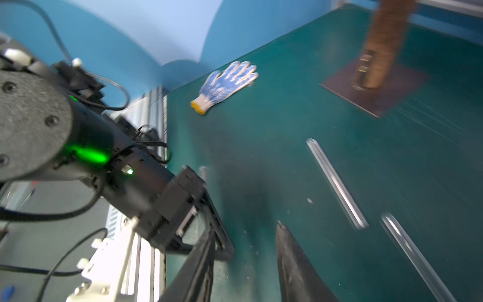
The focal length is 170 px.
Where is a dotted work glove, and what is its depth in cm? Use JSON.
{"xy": [226, 84], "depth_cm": 52.1}
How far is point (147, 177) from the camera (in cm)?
17.2
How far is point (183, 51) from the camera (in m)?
0.571
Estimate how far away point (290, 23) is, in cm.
59.9
